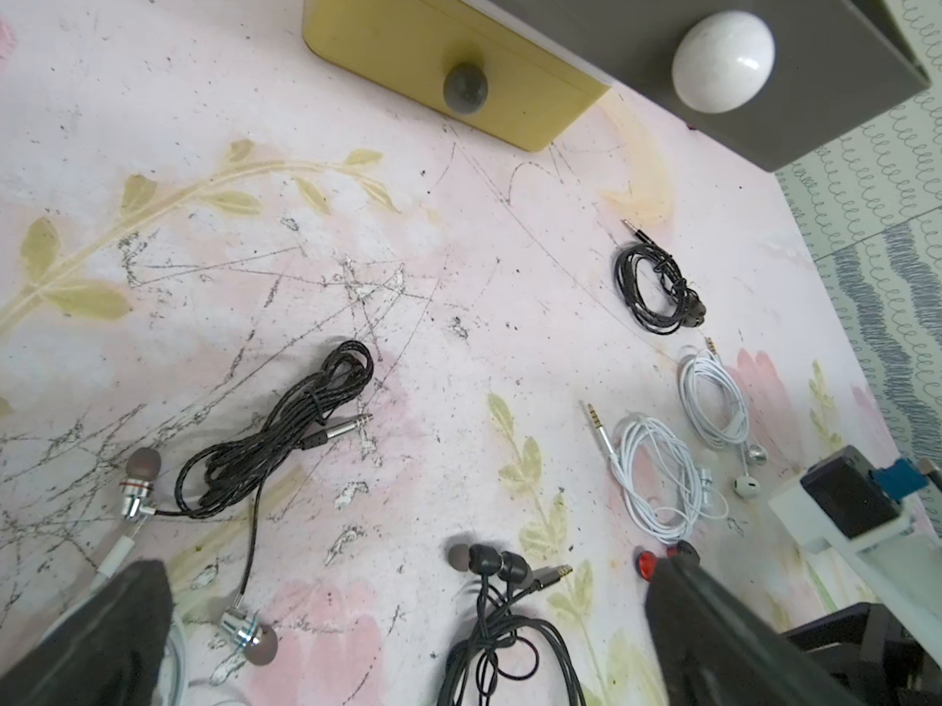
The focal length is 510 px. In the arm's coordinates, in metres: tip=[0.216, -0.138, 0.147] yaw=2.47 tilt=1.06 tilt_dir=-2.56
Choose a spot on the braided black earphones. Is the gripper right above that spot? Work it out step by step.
Braided black earphones: at (289, 425)
Spot straight below the gripper: (242, 596)
Gap right in the image ~ 0.006 m
Gap up in the image ~ 0.058 m
Image right, in the arm's axes = (cos(yaw), sin(yaw)) = (cos(2.47), sin(2.47)) = (-0.783, 0.622)
Image up, in the arm's axes = (-sin(yaw), cos(yaw)) = (-0.622, -0.783)
Move = gap right * image right + gap up * image up = 0.006 * (-0.783, 0.622) + 0.058 * (-0.622, -0.783) = (-0.041, -0.042) m
Target = tip + move = (0.216, -0.138) + (-0.041, -0.042) = (0.175, -0.180) m
Distance to move = sqrt((-0.041)**2 + (-0.042)**2) = 0.059 m
Lined up (within 0.02 m)? 0.059 >= 0.02, so no
